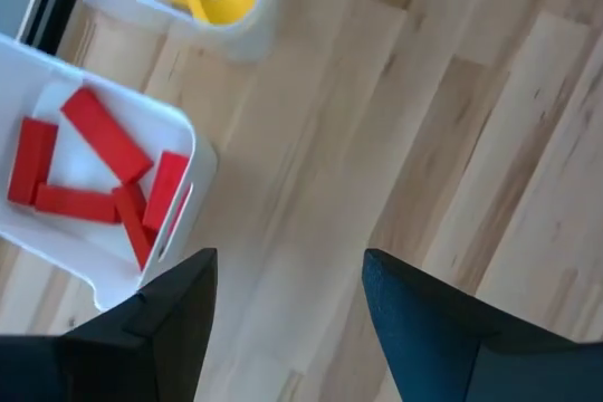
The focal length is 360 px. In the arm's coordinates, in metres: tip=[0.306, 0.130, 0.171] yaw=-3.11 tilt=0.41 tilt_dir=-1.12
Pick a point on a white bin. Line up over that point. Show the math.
White bin: pixel (24, 79)
Spot straight below the gripper: (318, 234)
Error right in the image: about -0.246 m
Error up in the image: about 0.131 m
Image right, in the arm's axes = (cos(yaw), sin(yaw)) = (cos(-3.11), sin(-3.11)) = (-1.000, -0.032)
Image up, in the arm's axes = (-sin(yaw), cos(yaw)) = (0.032, -1.000)
Move = error right * image right + error up * image up = -0.246 * (-1.000, -0.032) + 0.131 * (0.032, -1.000) = (0.250, -0.123) m
Target = tip + move = (0.306, 0.130) + (0.250, -0.123) = (0.556, 0.007) m
Distance to move = sqrt(0.250^2 + (-0.123)^2) = 0.279 m
Lined up before moving (within 0.02 m)? 0.279 >= 0.02, so no
